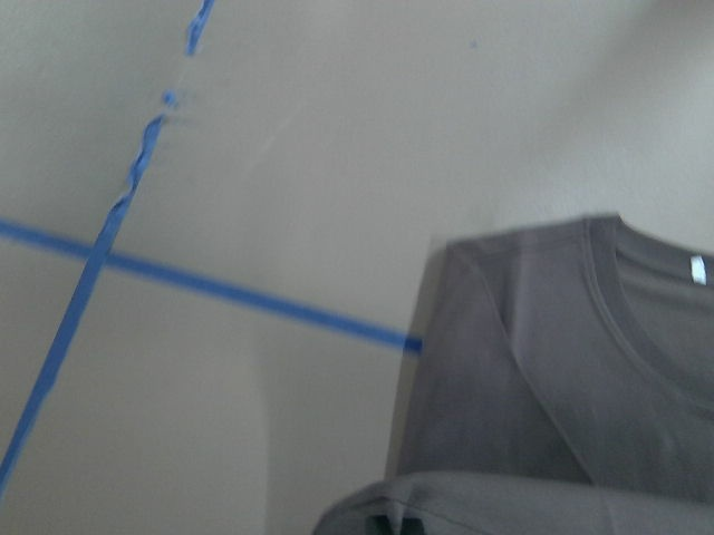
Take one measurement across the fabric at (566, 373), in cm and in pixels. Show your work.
Physical size: about 16.6 cm
Opposite edges: (556, 478), (582, 219)
Size in pixels = sqrt((582 - 556)^2 + (478 - 219)^2) = 260 px
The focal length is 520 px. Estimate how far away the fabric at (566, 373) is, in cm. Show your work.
Depth = focal length * physical size / size in pixels = 520 * 16.6 / 260 = 33.2 cm
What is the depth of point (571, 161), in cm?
36.2
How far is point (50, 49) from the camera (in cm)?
33.3
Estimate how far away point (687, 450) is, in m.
0.318
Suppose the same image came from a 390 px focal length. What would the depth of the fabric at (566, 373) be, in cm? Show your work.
Depth = focal length * physical size / size in pixels = 390 * 16.6 / 260 = 24.9 cm
